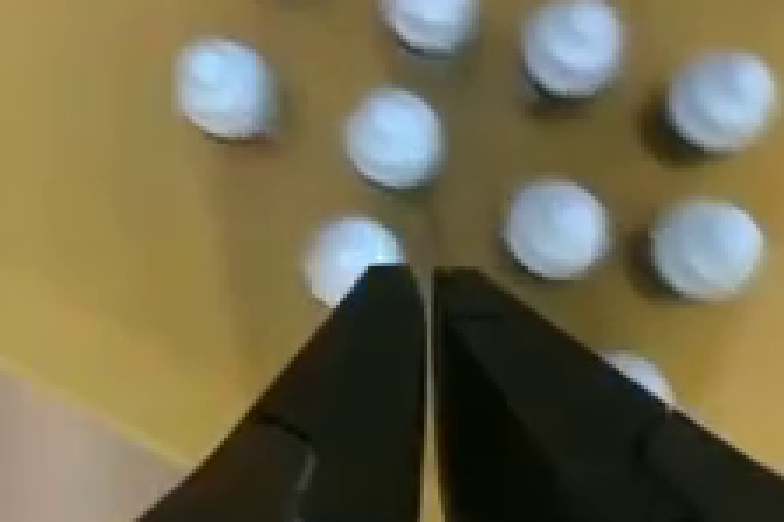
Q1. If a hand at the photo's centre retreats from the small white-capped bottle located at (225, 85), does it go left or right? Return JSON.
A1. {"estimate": "right"}

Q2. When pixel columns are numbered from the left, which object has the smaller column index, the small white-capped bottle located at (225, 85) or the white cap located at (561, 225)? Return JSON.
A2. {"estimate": "the small white-capped bottle"}

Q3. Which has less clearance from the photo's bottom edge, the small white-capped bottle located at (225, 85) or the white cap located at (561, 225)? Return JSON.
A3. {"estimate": "the white cap"}

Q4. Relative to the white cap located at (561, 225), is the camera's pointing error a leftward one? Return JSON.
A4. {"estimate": "yes"}

